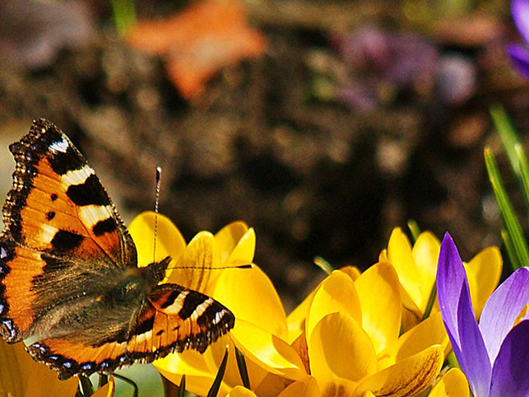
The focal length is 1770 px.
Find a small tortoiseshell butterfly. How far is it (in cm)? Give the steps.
Location: (84, 272)
Edges: (11, 145), (153, 357)
Size in pixels = sqrt((153 - 11)**2 + (357 - 145)**2) = 255 px
Actual size ~ 4.8 cm
Depth = focal length * actual size / size in pixels = 1770 * 4.8 / 255 = 33.3 cm
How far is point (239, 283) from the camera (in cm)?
32.0
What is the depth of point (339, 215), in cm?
58.2
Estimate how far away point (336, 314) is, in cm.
30.0
